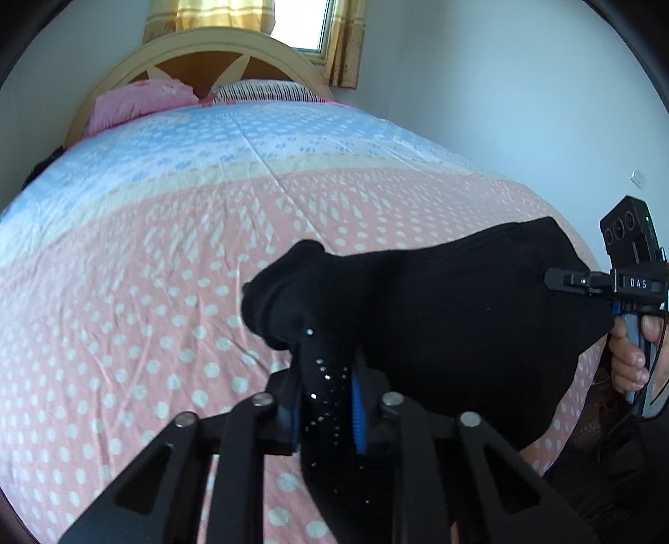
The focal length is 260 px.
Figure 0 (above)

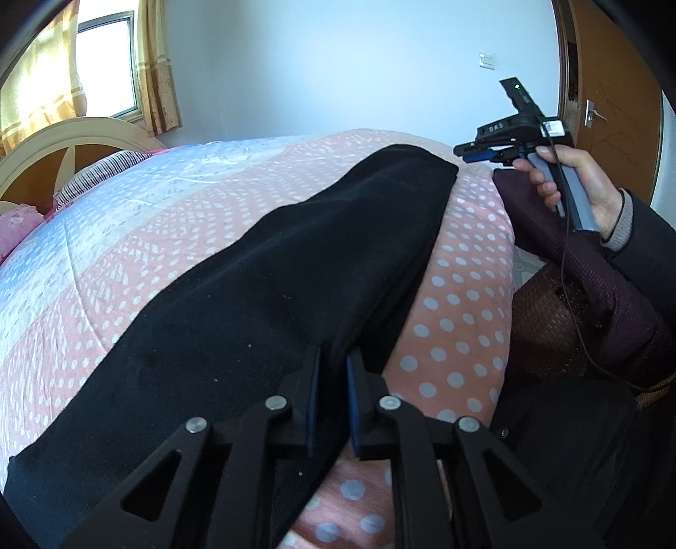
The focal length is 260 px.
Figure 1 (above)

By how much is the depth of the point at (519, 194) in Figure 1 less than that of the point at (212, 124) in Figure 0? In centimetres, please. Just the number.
26.1
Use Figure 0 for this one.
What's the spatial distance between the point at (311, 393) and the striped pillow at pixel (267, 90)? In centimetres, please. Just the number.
154.9
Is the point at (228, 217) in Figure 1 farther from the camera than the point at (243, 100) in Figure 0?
No
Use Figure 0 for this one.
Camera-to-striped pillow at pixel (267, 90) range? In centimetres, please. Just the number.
109.0
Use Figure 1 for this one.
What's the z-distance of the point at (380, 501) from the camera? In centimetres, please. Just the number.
9.0
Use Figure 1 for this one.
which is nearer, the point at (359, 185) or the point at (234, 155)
point at (359, 185)
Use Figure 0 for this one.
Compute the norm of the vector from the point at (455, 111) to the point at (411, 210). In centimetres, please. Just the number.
172.6
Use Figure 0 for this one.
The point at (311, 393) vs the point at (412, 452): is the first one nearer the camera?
No
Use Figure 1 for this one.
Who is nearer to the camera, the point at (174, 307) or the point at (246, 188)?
point at (174, 307)
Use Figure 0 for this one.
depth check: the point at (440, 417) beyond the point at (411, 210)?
No
